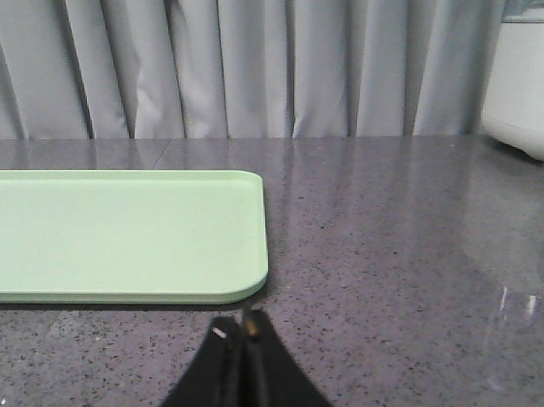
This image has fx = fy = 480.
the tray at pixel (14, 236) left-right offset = 0.186 meters left
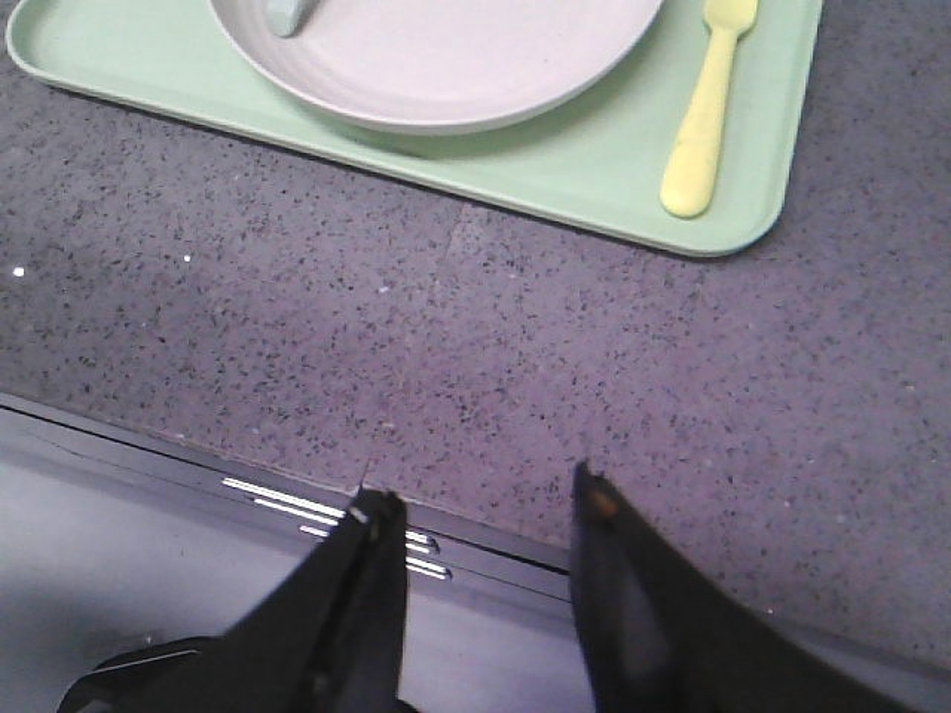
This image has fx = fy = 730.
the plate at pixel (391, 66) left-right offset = 0.043 meters left
